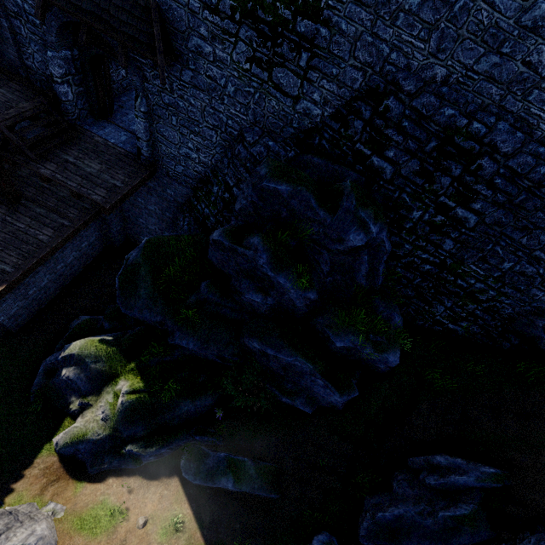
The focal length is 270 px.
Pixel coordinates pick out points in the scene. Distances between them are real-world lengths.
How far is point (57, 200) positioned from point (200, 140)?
6946 millimetres

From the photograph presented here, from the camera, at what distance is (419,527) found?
26.5ft

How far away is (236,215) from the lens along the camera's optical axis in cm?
1025

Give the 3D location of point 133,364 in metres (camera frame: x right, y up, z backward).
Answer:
(-5.11, -3.36, -9.99)

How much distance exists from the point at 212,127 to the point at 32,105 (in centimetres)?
651

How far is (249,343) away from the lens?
375 inches

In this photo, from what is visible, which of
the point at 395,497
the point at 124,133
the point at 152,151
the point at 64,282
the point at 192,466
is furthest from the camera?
the point at 64,282

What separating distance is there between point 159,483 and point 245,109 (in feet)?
44.8

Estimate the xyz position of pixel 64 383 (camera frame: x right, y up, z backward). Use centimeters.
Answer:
(-803, -429, -1052)

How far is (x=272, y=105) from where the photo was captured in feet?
27.0

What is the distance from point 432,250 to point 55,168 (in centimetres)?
1340

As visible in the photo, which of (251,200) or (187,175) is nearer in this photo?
(251,200)

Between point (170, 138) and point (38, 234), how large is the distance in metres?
6.35

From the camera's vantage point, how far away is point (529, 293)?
9.12 m

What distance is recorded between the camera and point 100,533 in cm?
866

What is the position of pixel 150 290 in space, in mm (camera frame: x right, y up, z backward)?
(-4456, -668, -9938)

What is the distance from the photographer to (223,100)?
28.2 ft

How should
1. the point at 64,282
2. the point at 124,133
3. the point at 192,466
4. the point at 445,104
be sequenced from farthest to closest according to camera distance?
1. the point at 64,282
2. the point at 124,133
3. the point at 192,466
4. the point at 445,104

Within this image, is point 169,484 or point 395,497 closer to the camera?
point 395,497

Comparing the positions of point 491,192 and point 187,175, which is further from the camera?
point 187,175

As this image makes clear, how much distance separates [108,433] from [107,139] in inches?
447

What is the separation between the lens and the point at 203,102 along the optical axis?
29.0 ft

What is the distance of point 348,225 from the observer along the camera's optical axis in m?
7.50
